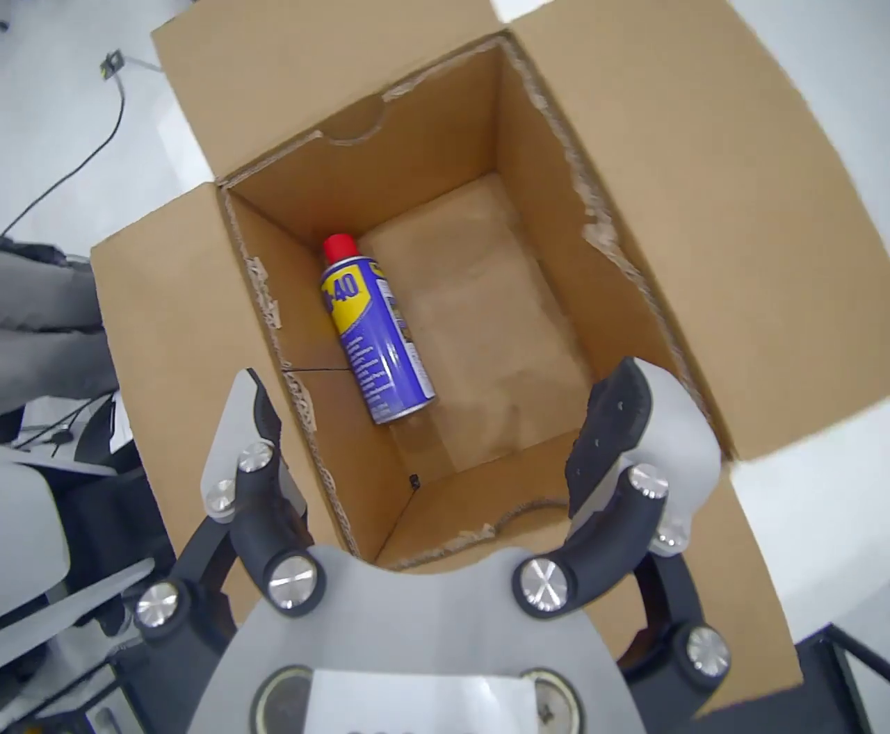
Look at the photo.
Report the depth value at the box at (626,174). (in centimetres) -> Roughly 18.7 cm.
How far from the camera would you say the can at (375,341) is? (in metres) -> Roughly 0.309 m.
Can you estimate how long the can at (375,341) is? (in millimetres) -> Roughly 198 mm.
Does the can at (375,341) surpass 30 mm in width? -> Yes.
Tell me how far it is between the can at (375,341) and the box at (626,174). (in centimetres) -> Roughly 22.9 cm.
